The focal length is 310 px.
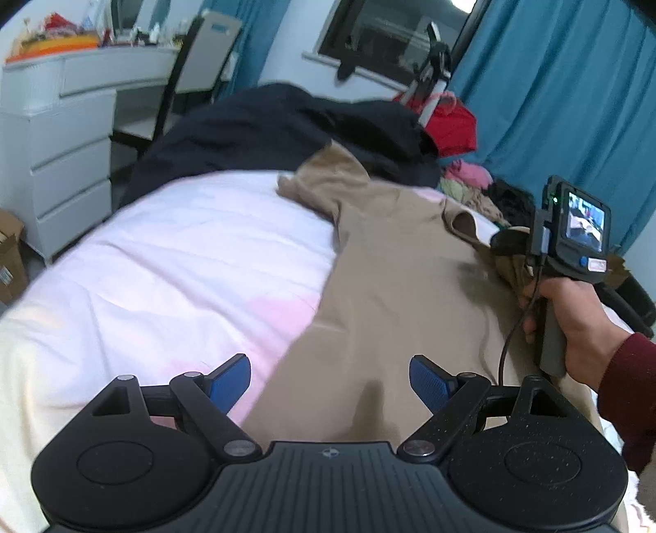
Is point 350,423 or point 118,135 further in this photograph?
point 118,135

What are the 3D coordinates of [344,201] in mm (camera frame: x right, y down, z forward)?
(16, -92, 347)

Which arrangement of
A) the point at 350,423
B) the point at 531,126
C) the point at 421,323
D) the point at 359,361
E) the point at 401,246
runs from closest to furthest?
the point at 350,423 < the point at 359,361 < the point at 421,323 < the point at 401,246 < the point at 531,126

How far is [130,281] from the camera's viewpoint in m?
0.192

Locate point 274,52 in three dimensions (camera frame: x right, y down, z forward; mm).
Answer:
(-339, -1384, 1472)

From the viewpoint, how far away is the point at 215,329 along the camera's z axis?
0.640ft

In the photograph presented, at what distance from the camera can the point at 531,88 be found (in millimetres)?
1140

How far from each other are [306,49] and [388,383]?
1.902 metres

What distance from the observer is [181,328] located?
184 millimetres

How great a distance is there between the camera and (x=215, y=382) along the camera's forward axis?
0.102 meters

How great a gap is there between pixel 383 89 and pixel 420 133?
1292 millimetres

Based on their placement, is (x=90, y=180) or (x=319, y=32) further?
(x=319, y=32)

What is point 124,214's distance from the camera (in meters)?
0.255

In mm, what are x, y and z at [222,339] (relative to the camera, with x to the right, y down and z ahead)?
(-70, 38, 192)

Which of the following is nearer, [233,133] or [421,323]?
[421,323]

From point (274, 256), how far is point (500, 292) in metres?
0.276

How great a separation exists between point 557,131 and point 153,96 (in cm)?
202.0

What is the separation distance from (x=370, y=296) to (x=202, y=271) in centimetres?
13.7

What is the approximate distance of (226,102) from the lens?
1.318 ft

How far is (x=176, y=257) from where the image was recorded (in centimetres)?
21.9

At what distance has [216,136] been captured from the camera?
0.383 metres

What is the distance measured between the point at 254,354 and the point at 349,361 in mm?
63

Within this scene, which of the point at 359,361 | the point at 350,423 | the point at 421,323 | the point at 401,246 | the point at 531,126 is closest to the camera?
the point at 350,423
